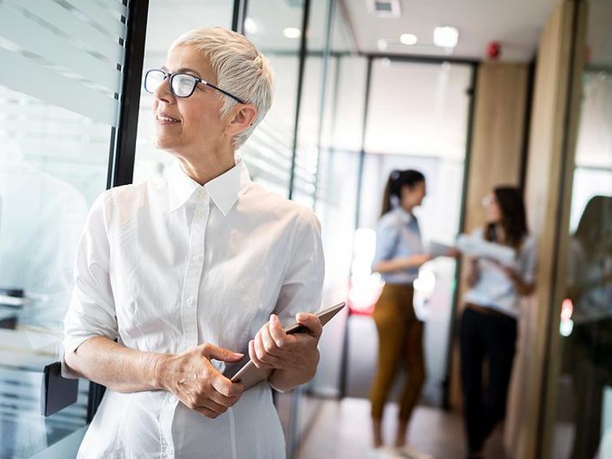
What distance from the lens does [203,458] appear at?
125 centimetres

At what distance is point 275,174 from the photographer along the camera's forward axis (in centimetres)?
297

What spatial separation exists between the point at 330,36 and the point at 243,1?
211 cm

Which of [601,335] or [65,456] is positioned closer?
[65,456]

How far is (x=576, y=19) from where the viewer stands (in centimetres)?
401

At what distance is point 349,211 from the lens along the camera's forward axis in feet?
19.2

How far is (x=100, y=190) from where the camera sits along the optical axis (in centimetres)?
152

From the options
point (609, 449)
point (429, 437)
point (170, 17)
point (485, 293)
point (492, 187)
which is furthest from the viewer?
point (492, 187)

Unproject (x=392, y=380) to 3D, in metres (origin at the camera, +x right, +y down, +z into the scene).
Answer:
(0.57, 0.99, 4.27)

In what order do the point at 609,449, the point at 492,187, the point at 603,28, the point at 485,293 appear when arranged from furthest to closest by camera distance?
the point at 492,187, the point at 485,293, the point at 603,28, the point at 609,449

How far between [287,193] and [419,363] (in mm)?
1717

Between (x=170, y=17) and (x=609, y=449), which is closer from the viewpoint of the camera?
(x=170, y=17)

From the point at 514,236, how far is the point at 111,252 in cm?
330

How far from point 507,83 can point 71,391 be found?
17.1ft

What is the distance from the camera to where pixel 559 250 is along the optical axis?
395 centimetres

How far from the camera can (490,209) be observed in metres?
4.18

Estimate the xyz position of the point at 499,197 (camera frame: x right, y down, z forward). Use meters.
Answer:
(1.22, -0.20, 4.09)

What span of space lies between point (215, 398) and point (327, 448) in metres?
3.44

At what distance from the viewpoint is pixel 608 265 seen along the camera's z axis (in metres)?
2.98

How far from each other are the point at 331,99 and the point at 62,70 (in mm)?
3453

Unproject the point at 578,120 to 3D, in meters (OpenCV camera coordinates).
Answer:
(1.61, -0.64, 3.83)

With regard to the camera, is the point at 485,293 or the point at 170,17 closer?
the point at 170,17

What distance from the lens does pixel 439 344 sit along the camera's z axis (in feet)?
19.2
